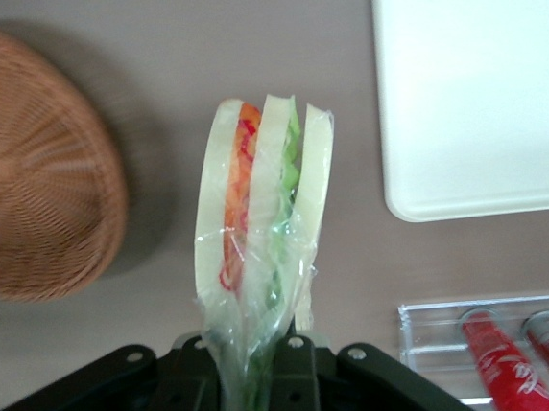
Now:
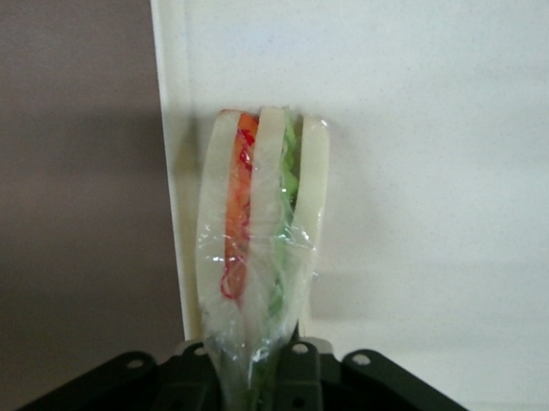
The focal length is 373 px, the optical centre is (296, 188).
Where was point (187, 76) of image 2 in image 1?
[383, 20]
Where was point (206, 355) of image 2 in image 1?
on the gripper
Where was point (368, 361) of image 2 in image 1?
on the gripper
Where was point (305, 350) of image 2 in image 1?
on the gripper
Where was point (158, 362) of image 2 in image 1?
on the gripper
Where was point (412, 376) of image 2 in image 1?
on the gripper
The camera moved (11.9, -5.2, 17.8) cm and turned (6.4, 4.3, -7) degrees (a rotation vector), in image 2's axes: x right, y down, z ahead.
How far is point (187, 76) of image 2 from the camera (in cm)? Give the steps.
Same point in image 1: (383, 20)
Lens distortion: small
Corrected for the turn = (383, 20) rotated by (-6.4, -4.3, 7) degrees = (367, 79)
Disparity in x = 367 - 187 = 180 px
Pixels from centre = 367 - 296 = 71 px
Depth = (focal length · move right - pixels from centre · move ahead) / disparity = (373 · 11.9 - 71 · 17.8) / 180 = (4438.7 - 1263.8) / 180 = 3174.9 / 180 = 17.6 cm
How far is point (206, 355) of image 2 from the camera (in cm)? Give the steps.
Same point in image 1: it moves with the camera, so can't triangulate
Depth ≈ 11.2 cm
